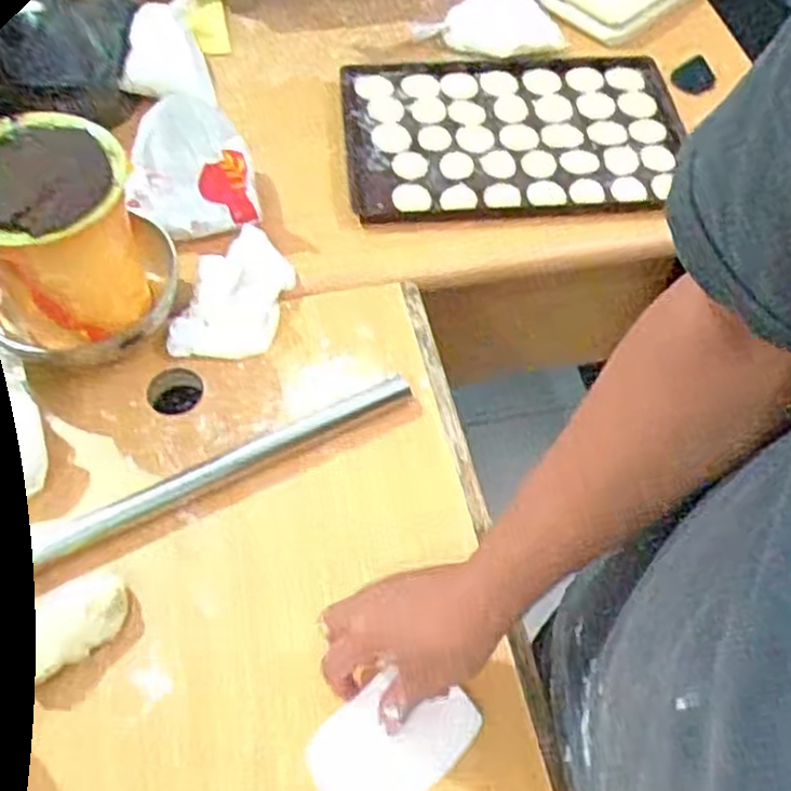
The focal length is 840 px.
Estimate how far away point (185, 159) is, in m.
0.78
